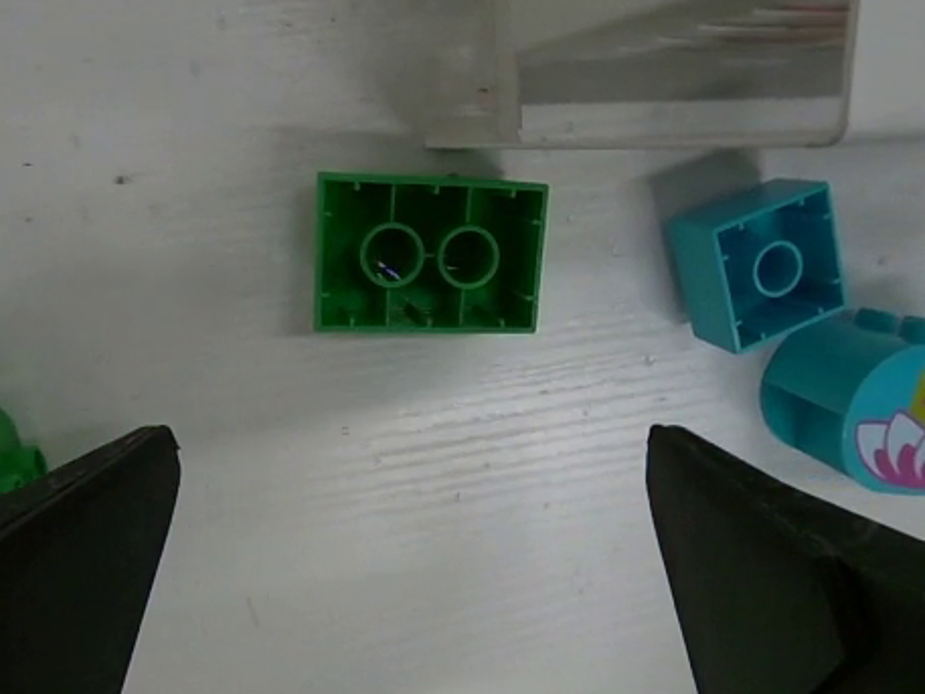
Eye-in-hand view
How far is the green brick at 419,253 from where the picture was taken?
6.3 inches.
How long is the green brick at 419,253 in actual size?
1.8 inches.
Please work out how wide the green brick at 419,253 is.
1.2 inches.
